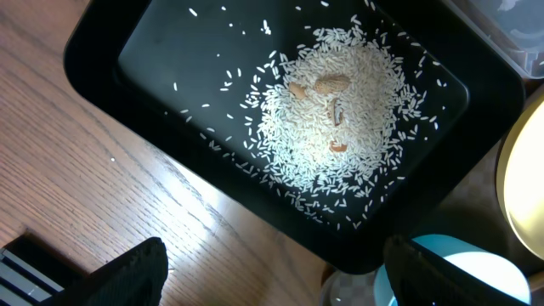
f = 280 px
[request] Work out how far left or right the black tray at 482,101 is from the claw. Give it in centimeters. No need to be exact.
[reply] right 16
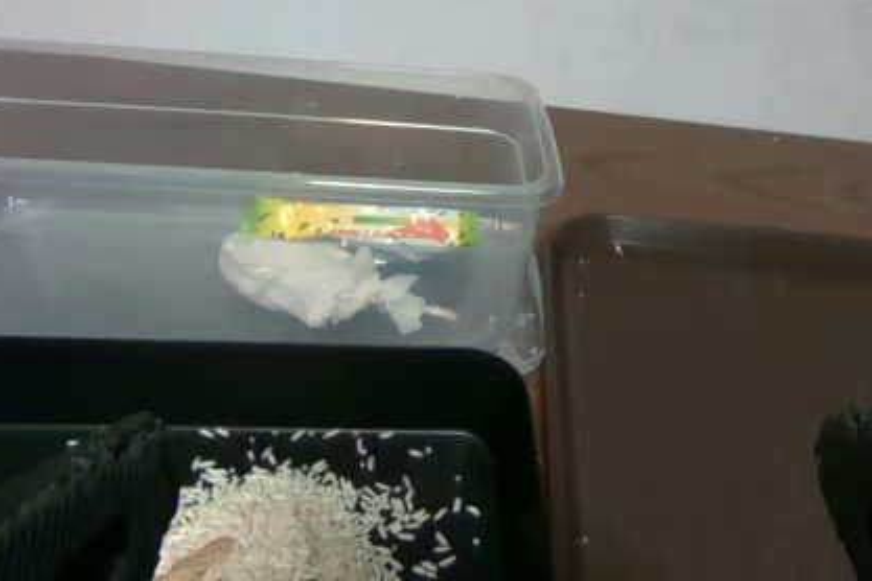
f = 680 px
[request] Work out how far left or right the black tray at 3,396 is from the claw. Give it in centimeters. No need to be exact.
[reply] left 20
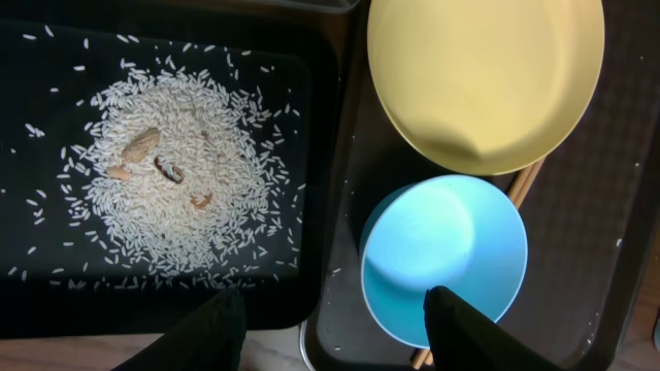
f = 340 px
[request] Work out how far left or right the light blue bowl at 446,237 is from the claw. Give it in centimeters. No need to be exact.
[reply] right 9
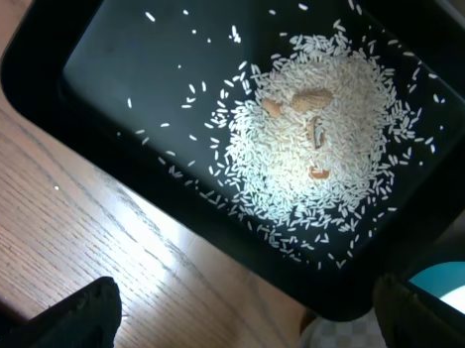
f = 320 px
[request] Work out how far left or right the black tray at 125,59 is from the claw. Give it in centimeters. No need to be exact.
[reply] left 8
